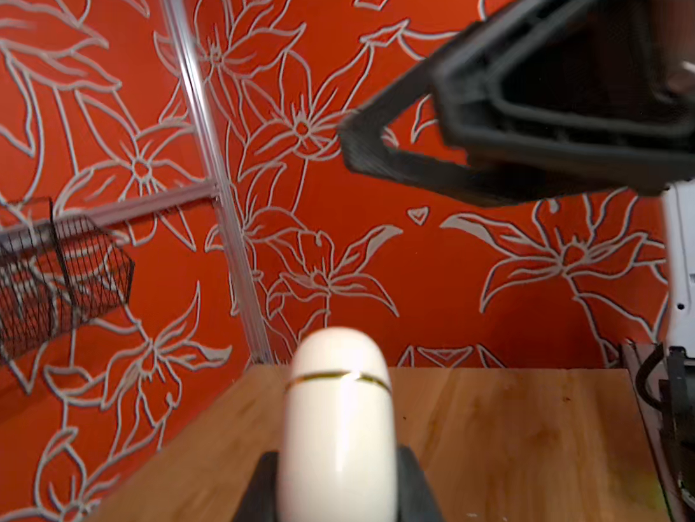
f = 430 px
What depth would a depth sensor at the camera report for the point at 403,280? 85.9 cm.
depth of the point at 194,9 86.4 cm.
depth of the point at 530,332 79.1 cm.
